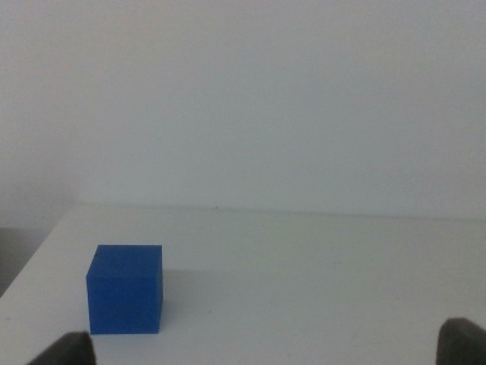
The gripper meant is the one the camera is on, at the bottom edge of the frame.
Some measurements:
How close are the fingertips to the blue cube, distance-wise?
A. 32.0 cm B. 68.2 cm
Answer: A.
